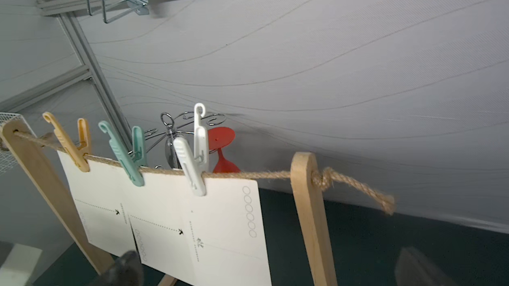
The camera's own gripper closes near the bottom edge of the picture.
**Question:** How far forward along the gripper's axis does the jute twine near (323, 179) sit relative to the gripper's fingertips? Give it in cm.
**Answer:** 9.4 cm

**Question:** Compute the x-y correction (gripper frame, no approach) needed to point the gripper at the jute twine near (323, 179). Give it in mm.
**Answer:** 40 mm right; 41 mm down

